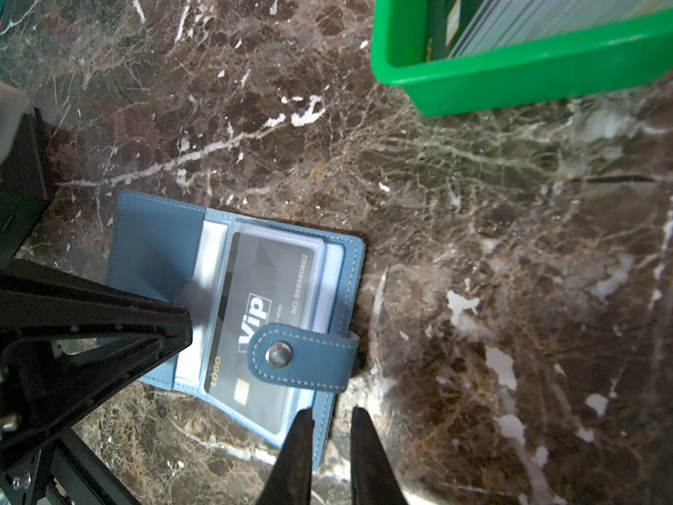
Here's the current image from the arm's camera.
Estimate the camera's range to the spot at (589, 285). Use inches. 3.9 inches
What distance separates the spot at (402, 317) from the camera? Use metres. 0.123 metres
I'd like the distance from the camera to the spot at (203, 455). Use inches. 6.4 inches
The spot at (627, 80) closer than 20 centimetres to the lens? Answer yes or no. yes
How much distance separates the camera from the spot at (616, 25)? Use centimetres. 7.1 centimetres
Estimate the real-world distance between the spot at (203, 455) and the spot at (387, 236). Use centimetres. 16.0 centimetres
